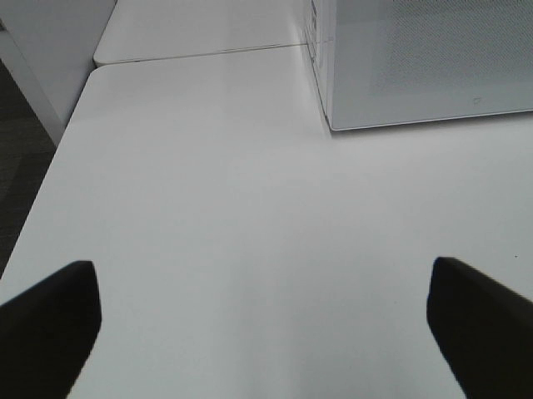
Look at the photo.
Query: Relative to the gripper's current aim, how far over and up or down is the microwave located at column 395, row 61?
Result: Right 0.150m, up 0.034m
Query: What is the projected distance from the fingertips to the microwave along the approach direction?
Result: Roughly 0.372m
